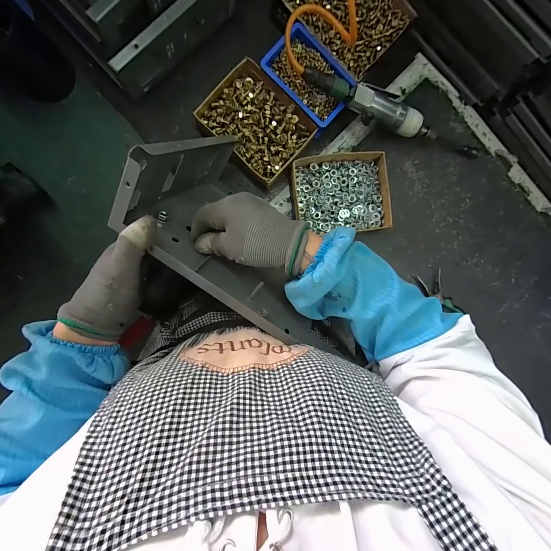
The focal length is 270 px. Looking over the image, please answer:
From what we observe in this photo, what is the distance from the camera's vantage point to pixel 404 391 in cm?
27.2

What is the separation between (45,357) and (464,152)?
72.1 cm

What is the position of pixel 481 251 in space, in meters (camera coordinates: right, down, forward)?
(0.425, -0.049, 0.554)

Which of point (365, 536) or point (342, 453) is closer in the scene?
point (365, 536)

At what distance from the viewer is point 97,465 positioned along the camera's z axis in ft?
0.52

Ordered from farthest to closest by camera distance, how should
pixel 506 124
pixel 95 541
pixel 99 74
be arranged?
pixel 506 124 > pixel 99 74 > pixel 95 541

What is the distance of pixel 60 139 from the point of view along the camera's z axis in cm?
46.0

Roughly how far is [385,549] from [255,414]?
0.315 ft

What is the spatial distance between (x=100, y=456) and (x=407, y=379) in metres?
0.26

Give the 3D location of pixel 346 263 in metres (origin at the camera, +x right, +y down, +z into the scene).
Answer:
(0.071, -0.011, 0.267)

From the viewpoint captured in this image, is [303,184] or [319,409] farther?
[303,184]

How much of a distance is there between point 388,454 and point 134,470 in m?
0.16

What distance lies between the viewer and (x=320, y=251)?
272 millimetres

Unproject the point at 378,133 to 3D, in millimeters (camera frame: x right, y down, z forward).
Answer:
(201, -279, 527)

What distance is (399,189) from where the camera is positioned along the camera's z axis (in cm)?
52.9

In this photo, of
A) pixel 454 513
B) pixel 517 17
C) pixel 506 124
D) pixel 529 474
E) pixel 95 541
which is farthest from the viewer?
pixel 506 124

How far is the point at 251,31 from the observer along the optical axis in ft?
1.64

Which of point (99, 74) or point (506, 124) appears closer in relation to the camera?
point (99, 74)

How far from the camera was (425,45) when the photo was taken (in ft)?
1.75

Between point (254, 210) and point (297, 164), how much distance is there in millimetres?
248

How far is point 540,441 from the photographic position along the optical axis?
19.7cm

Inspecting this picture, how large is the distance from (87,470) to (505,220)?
2.474ft

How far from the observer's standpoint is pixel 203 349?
0.25 metres
